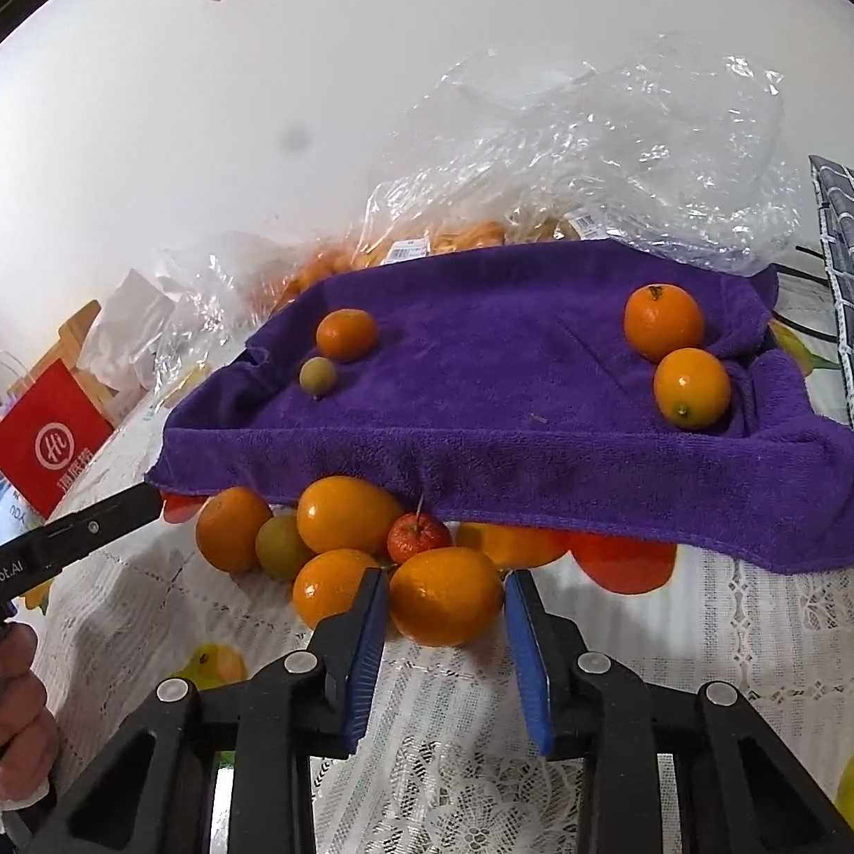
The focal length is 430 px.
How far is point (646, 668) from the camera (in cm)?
11.0
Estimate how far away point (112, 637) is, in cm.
17.0
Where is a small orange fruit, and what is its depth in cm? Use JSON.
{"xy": [692, 381], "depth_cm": 14.8}
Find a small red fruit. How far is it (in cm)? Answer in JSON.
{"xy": [413, 533], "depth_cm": 14.9}
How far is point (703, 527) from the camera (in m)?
0.125
